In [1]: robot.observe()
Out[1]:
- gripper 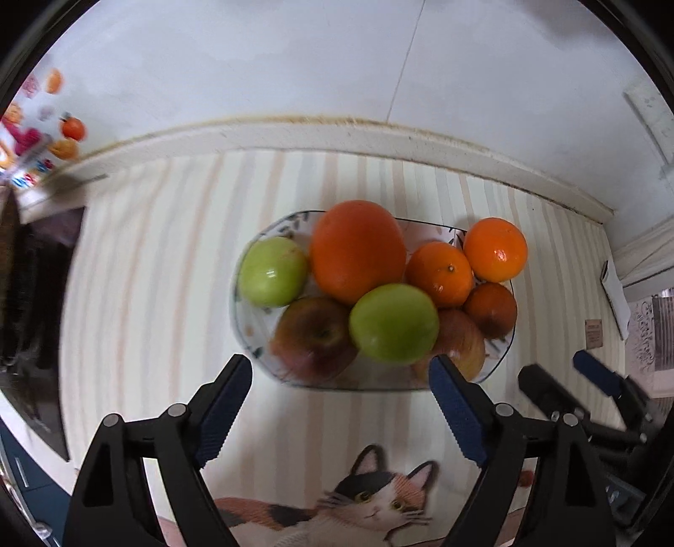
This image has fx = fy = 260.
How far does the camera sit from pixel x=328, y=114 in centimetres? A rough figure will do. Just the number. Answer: 25
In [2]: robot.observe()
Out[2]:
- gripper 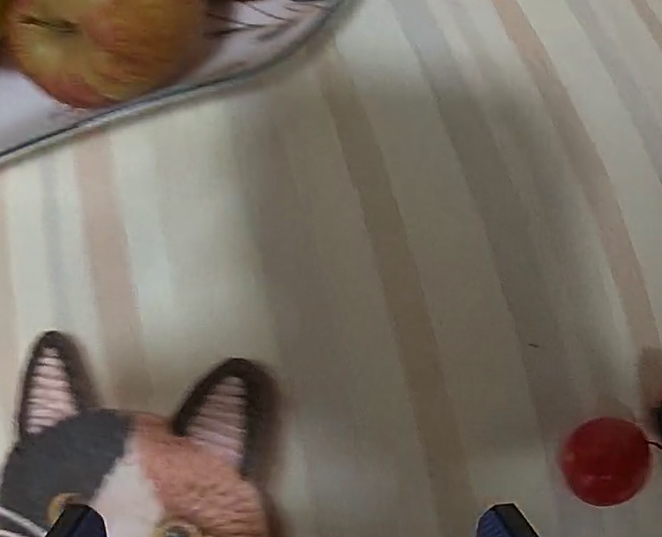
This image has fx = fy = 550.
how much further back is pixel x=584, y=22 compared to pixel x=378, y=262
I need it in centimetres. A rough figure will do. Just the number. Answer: 4
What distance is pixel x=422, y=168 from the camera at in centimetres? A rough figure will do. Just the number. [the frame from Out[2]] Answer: 19
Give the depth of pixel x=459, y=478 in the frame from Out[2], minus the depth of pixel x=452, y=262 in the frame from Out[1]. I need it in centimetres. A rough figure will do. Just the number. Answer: -4
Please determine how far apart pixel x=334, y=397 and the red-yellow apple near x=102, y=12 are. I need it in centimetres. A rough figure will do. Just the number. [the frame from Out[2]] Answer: 14
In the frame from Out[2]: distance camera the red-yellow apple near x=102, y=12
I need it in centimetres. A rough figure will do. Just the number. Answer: 13
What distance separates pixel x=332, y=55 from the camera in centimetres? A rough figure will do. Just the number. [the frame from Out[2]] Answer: 20
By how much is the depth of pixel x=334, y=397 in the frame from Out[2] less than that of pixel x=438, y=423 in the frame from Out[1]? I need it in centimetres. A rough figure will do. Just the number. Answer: 5
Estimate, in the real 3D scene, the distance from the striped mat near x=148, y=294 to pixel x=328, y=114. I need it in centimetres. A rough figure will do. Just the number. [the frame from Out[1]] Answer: 28
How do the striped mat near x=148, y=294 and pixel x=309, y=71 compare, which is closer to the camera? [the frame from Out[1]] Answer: pixel x=309, y=71
